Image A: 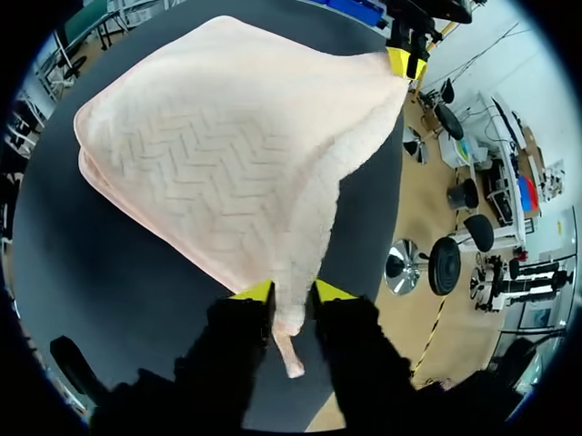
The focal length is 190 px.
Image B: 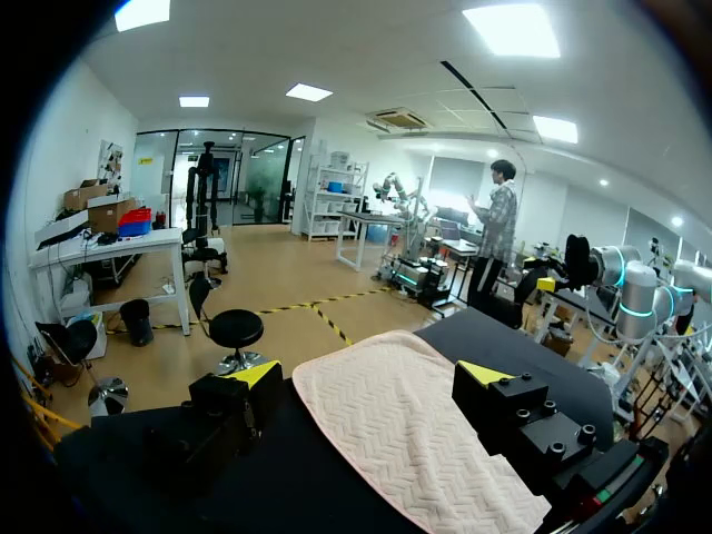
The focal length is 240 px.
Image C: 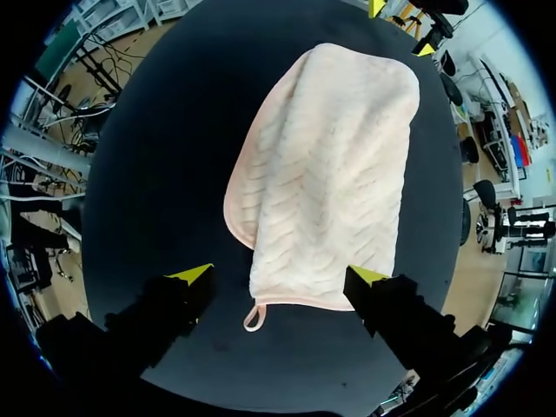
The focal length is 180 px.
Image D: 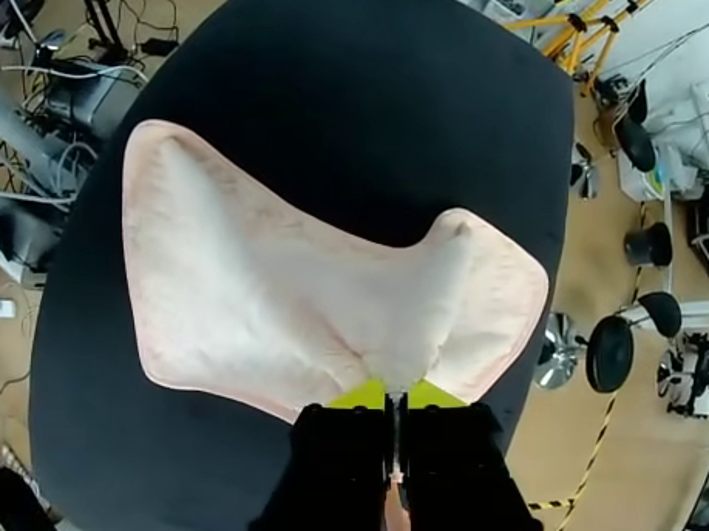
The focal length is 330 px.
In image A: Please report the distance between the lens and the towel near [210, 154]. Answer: About 154 mm
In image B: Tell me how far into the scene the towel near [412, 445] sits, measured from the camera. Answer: About 303 mm
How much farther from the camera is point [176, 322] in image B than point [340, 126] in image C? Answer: 1317 mm
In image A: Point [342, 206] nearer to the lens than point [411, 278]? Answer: Yep
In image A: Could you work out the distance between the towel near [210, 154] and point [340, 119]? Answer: About 143 mm
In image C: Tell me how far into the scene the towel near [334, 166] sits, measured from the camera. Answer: About 159 mm
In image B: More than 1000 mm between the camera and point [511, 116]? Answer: Yep
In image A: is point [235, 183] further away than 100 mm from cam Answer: Yep
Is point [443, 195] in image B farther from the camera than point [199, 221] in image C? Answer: Yep
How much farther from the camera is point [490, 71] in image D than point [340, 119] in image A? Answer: 277 mm
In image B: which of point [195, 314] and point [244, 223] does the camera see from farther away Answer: Point [244, 223]
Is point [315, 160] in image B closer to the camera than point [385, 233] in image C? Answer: Nope
